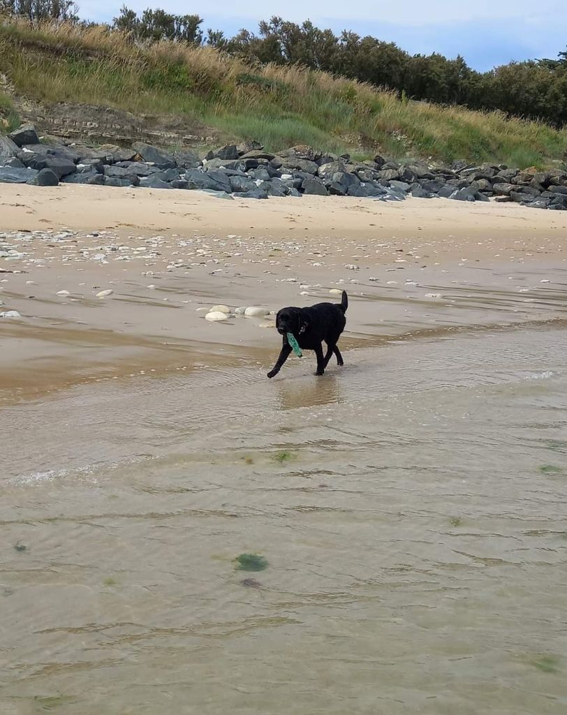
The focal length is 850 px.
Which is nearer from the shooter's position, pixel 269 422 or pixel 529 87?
pixel 269 422

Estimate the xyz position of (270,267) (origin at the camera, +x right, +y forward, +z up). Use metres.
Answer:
(-0.14, 9.44, 1.00)

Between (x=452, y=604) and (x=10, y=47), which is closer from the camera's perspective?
(x=452, y=604)

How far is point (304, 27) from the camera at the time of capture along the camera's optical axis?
3709 cm

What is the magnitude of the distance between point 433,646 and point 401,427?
81.9 inches

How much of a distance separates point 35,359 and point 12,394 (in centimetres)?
72

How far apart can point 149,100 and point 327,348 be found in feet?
63.4

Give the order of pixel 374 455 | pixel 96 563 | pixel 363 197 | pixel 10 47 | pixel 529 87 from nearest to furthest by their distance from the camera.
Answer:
pixel 96 563
pixel 374 455
pixel 363 197
pixel 10 47
pixel 529 87

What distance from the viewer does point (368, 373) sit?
18.1 feet

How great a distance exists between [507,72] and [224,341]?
37.6m

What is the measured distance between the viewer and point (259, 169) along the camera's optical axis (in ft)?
59.9

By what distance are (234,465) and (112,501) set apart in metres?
0.66

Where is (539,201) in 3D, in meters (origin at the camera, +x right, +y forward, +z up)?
(6.40, 21.39, 3.91)

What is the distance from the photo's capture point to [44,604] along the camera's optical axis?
7.95ft

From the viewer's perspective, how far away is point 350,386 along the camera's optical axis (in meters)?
5.16

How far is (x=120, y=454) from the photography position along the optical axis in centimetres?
371

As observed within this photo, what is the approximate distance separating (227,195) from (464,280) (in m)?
6.71

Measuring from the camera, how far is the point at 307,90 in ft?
90.1

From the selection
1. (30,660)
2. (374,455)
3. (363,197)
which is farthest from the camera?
(363,197)

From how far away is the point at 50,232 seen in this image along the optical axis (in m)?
11.0

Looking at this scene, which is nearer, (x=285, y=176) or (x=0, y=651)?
(x=0, y=651)

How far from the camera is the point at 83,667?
2.14 meters

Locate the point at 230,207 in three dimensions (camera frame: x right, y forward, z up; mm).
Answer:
(-877, 14219, 2503)
